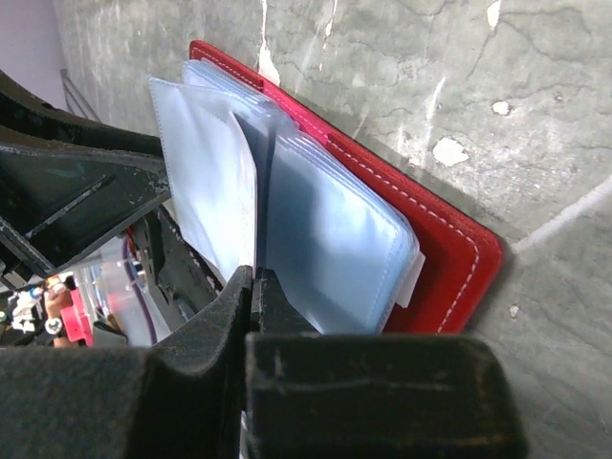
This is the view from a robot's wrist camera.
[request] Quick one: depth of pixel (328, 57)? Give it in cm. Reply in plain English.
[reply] From where the picture was taken, pixel (328, 57) is about 12.2 centimeters away.
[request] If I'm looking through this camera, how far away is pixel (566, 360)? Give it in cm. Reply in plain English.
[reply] The picture puts pixel (566, 360) at a depth of 8.9 centimeters.
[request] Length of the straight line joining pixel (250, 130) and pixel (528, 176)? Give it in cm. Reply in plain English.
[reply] The segment joining pixel (250, 130) and pixel (528, 176) has a length of 9.3 centimeters.
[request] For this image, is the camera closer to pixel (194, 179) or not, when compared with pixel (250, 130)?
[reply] Nope.
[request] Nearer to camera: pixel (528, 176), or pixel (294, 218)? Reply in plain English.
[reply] Between pixel (528, 176) and pixel (294, 218), the one more in the foreground is pixel (528, 176).
